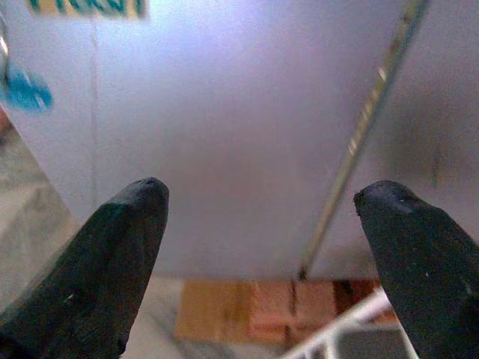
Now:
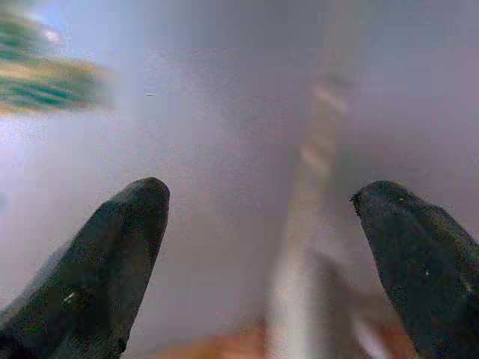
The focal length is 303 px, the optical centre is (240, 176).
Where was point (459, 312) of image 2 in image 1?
on the gripper
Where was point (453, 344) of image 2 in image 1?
on the gripper
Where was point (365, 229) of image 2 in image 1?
on the gripper
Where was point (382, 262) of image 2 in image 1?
on the gripper
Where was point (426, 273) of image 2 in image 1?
on the gripper
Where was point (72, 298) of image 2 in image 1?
on the gripper
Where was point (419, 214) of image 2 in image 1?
on the gripper
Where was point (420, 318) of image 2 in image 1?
on the gripper
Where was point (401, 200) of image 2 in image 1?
on the gripper
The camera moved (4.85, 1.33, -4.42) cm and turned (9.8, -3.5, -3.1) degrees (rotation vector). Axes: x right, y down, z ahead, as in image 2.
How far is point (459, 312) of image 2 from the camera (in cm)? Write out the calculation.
Match in image 1: it moves with the camera, so can't triangulate
Depth ≈ 6.0 cm
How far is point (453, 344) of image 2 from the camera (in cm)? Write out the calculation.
Match in image 1: it moves with the camera, so can't triangulate
Depth ≈ 6.2 cm
